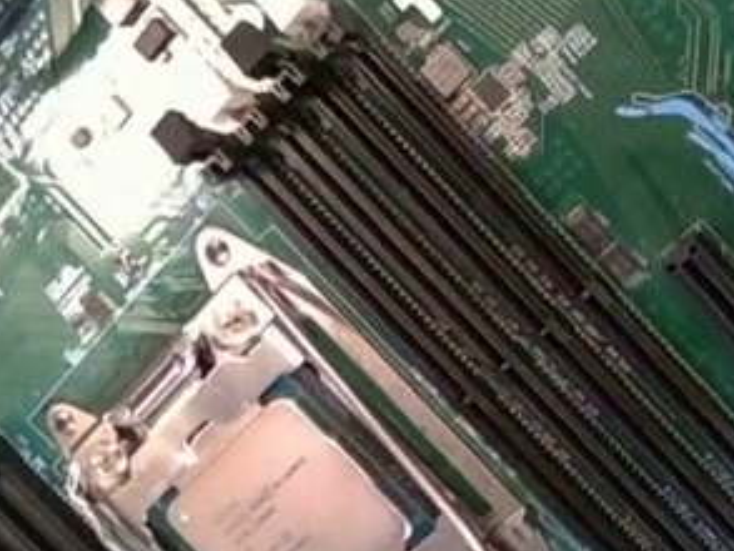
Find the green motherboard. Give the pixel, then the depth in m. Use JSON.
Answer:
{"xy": [702, 56], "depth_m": 0.163}

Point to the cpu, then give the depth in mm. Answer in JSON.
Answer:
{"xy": [294, 519], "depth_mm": 201}

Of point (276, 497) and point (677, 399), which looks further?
point (276, 497)

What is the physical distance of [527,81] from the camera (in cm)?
17.4

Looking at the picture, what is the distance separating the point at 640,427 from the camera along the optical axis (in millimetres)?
174

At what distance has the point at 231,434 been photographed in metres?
0.20

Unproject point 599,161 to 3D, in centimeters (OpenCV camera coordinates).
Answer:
(4.1, -2.0, 17.2)

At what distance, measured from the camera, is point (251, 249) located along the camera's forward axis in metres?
0.20

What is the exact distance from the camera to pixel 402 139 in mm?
183

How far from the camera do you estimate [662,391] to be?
172 mm

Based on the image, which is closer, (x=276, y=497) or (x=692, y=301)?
(x=692, y=301)

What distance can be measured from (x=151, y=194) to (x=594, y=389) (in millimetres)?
95

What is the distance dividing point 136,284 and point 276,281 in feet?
0.11

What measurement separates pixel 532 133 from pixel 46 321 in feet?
0.37

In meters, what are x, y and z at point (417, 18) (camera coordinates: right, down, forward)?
(0.009, -0.045, 0.178)

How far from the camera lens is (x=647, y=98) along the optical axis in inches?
6.58

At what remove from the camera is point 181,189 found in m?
0.20

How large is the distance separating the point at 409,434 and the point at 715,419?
59 millimetres
